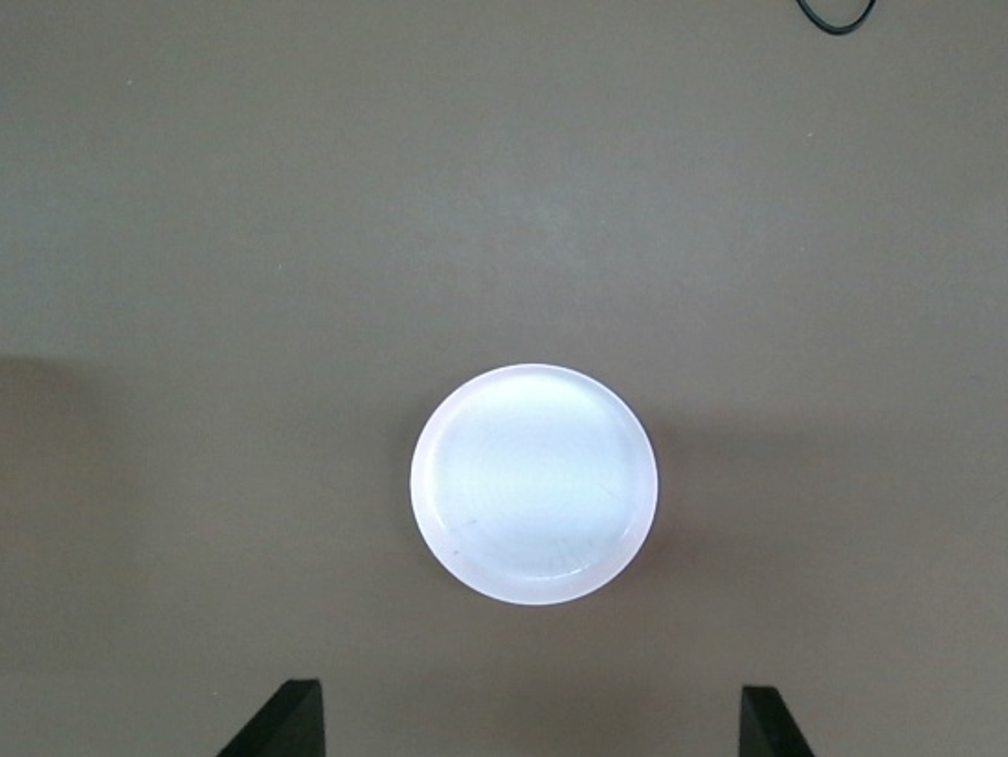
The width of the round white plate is 184 millimeters.
